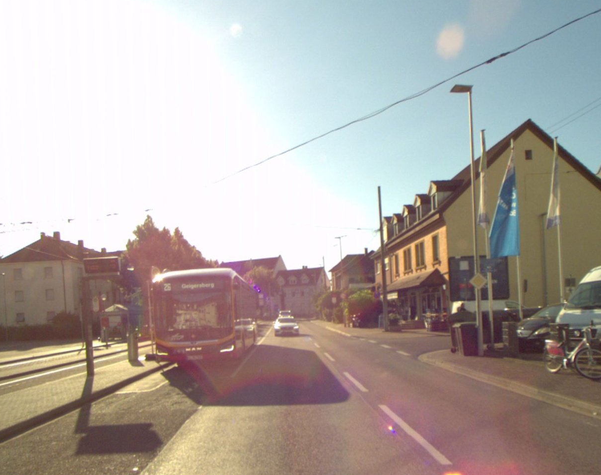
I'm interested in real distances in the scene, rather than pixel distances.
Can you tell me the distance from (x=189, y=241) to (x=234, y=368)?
5534 cm

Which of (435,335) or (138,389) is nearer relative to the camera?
(138,389)

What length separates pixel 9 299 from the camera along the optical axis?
57215mm

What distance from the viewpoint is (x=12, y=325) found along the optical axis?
4661 cm

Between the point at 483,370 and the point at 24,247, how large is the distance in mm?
64658

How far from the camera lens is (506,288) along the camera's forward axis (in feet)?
95.3

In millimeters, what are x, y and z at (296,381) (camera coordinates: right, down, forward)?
(-120, 3662, 11056)

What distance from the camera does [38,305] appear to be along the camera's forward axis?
5721cm

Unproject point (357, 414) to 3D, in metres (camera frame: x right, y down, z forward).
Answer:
(0.94, 2.92, 7.13)

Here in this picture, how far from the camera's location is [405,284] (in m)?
35.0

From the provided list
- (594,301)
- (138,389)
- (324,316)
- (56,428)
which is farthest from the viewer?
(324,316)

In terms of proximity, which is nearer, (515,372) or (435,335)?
(515,372)

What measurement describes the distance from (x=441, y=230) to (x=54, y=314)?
5031cm

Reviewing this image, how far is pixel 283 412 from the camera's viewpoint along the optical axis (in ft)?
24.3

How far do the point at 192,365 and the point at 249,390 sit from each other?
652 cm

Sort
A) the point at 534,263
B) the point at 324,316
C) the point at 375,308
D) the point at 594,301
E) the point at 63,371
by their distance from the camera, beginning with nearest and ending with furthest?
the point at 594,301 → the point at 63,371 → the point at 534,263 → the point at 375,308 → the point at 324,316

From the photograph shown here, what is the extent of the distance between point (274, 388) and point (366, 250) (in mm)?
72002

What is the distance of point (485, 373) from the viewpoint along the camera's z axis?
35.0 feet

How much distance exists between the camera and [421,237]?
34717 mm

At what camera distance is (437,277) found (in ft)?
99.2

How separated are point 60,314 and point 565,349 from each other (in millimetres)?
59314

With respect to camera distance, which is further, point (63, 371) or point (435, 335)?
point (435, 335)

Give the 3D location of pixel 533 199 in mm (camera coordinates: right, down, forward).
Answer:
(14784, -2245, 30105)
